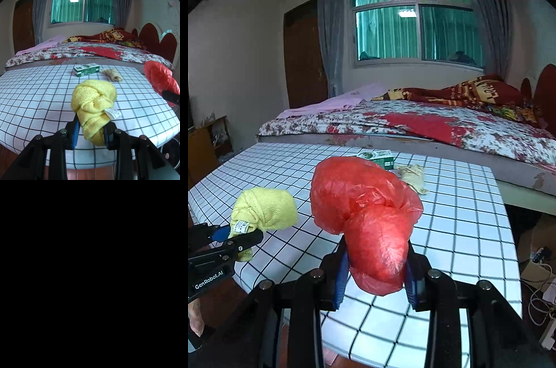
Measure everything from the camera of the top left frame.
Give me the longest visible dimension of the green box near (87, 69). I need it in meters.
Somewhere around 0.143 meters.
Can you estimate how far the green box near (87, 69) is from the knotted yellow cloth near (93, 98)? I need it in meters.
roughly 0.345 meters
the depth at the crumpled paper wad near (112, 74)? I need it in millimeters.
The depth is 377 millimeters.
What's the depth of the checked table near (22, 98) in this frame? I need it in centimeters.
The checked table near (22, 98) sits about 27.2 centimeters away.
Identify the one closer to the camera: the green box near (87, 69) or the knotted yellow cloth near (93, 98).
The knotted yellow cloth is nearer.
